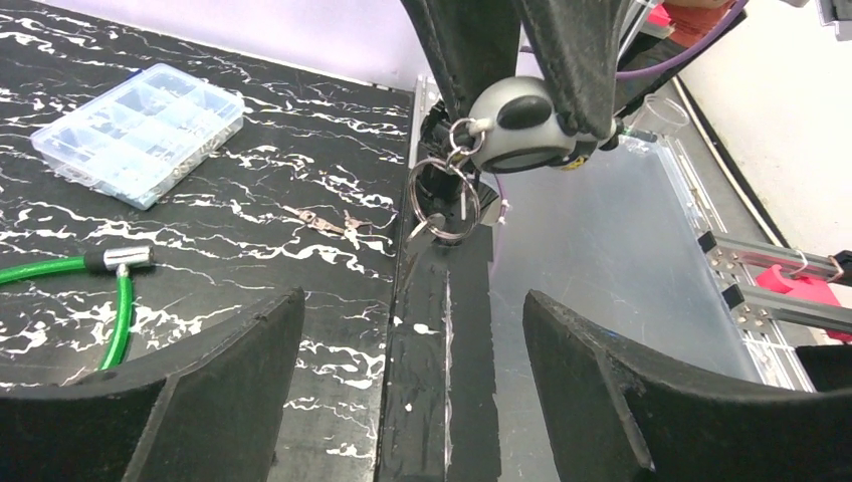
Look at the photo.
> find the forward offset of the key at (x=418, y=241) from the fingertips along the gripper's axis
11.0 in from the fingertips.
